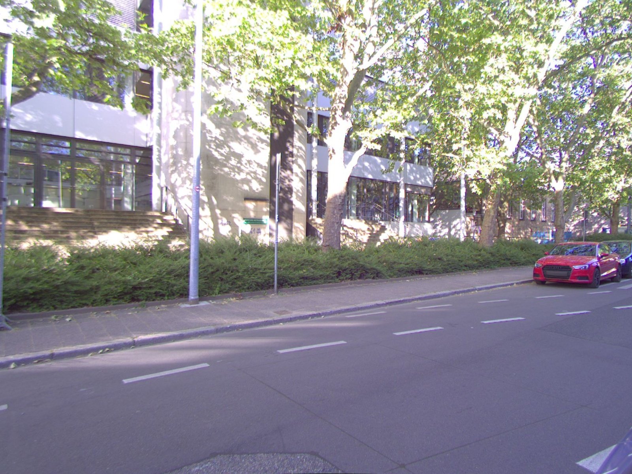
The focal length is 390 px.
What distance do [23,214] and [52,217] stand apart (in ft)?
2.62

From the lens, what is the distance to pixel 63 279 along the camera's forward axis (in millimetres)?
7050

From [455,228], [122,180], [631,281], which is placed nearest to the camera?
[631,281]

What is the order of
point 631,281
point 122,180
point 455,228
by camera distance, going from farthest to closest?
point 455,228
point 122,180
point 631,281

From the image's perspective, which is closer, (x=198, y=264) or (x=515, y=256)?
(x=198, y=264)

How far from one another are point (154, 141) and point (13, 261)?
10253 mm

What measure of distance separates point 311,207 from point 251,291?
41.1 feet

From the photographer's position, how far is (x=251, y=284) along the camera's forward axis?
9.16m

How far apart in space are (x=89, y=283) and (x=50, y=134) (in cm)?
1369

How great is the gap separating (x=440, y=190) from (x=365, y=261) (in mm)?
35327

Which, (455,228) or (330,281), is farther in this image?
(455,228)

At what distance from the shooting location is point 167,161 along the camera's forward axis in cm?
1713

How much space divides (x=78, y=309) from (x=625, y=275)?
59.2 ft

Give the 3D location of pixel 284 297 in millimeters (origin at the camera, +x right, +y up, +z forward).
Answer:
(-695, -1310, 8860)

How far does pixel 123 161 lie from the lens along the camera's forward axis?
19449mm

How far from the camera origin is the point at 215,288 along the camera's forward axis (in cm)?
874

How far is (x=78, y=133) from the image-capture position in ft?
59.4

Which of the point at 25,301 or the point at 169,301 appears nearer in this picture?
the point at 25,301

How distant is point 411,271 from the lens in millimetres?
12846

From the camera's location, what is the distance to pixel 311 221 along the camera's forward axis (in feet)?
69.0

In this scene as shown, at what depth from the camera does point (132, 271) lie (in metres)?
8.10

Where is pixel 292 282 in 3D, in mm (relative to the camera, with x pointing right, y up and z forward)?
(-574, -1090, 9867)

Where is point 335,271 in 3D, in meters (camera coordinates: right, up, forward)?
(0.53, -0.89, 10.66)
